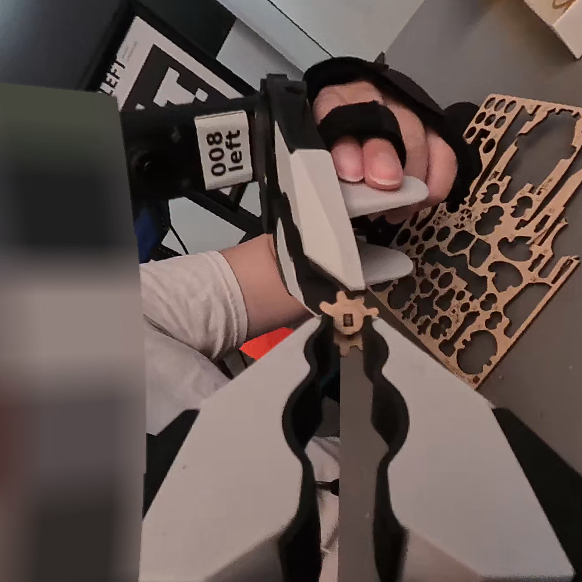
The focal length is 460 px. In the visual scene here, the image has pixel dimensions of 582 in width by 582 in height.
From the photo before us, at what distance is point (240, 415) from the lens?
0.304ft

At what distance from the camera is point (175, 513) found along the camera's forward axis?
72 mm

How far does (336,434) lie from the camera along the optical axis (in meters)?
0.609

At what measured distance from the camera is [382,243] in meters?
0.413

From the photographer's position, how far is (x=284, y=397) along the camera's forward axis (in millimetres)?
97

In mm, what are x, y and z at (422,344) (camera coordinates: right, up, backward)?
(101, -43, -334)

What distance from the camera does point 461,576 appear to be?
5.6 cm

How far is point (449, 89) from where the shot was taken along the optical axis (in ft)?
1.611

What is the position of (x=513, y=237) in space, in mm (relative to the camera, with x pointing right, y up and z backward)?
(148, 33, -294)

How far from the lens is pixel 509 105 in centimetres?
35.3

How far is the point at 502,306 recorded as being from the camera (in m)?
0.276

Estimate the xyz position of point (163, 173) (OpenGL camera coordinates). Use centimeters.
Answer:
(-6.4, 5.8, -26.9)
